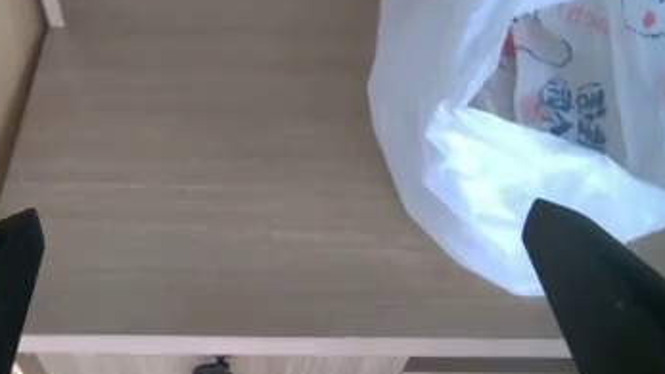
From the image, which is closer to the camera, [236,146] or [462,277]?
[462,277]

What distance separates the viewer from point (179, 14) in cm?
62.1

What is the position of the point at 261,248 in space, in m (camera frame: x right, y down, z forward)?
(-0.052, 0.046, 0.459)

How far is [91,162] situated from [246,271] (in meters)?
0.161

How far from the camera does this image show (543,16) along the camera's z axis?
62.8cm

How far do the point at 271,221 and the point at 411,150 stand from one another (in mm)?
114

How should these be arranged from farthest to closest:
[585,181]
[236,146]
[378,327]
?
[236,146]
[378,327]
[585,181]

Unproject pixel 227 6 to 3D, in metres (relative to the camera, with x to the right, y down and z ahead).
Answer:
(-0.106, -0.177, 0.638)

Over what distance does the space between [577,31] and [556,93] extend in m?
0.071

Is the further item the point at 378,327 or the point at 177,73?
the point at 177,73

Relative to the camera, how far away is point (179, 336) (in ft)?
1.327

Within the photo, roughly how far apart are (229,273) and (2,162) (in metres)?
0.232

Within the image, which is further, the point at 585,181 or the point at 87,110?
the point at 87,110

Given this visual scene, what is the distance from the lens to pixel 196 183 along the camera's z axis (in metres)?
0.490

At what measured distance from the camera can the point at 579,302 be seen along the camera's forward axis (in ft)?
0.387

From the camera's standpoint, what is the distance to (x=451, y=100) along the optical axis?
0.368 m

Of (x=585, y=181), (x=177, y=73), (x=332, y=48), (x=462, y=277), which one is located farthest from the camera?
(x=332, y=48)

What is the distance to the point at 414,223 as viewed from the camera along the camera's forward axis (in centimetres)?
49.4

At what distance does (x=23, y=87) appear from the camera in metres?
0.544

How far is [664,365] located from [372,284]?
1.182ft

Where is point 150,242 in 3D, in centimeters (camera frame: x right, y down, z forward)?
(-13.3, 4.1, 44.9)

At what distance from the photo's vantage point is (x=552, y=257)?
0.419 feet

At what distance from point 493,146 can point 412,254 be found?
0.424ft
